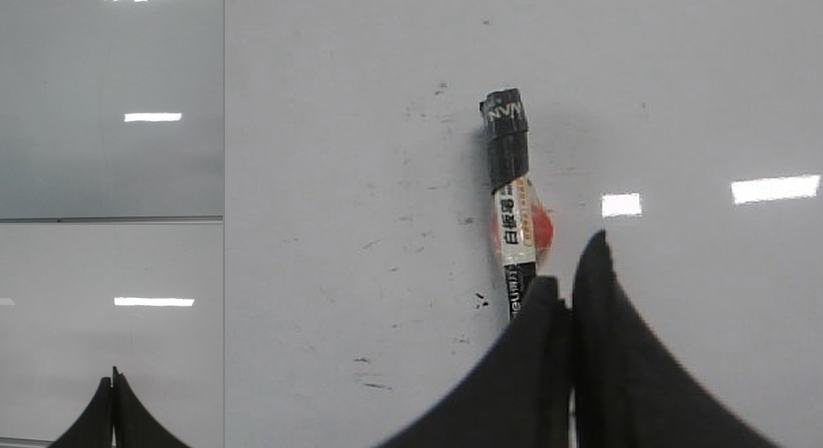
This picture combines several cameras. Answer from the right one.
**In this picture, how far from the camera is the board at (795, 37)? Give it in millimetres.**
328

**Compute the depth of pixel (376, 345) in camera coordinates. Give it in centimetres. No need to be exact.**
33

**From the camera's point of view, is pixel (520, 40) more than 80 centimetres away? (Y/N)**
N

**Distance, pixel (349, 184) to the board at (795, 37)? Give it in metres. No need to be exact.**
0.24

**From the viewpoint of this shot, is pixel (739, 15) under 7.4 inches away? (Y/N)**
N

